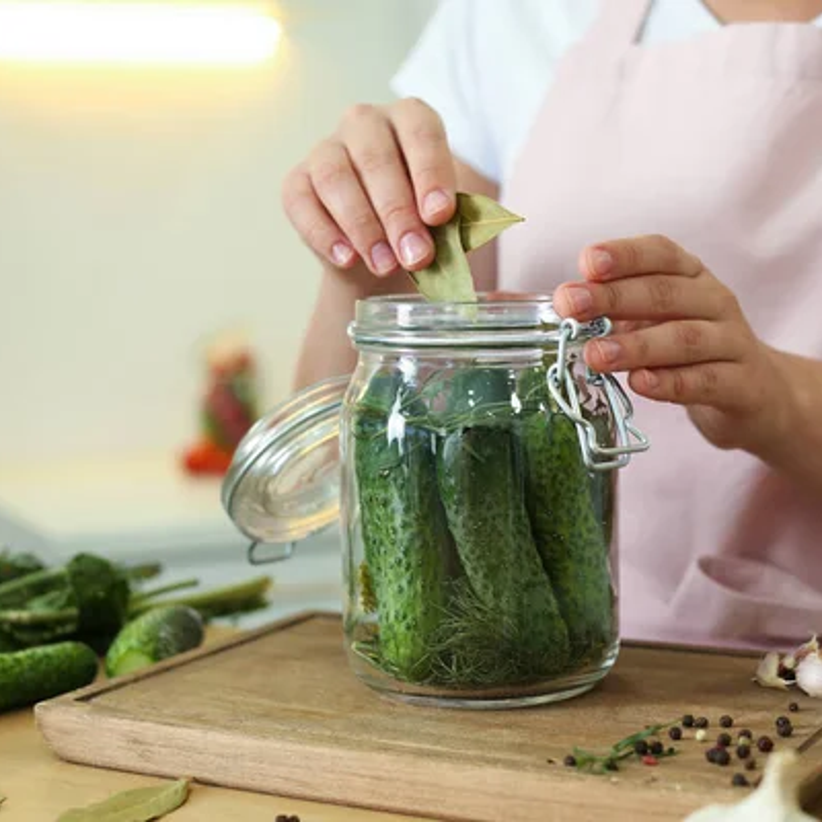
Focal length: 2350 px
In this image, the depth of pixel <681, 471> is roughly 124.9 centimetres.
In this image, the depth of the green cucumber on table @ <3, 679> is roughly 107.1 centimetres.
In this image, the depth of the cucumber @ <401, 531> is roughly 97.1 centimetres.
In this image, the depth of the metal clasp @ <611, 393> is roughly 100.3 centimetres.
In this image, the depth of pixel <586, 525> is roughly 99.0 centimetres.
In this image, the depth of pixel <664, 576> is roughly 125.3 centimetres.
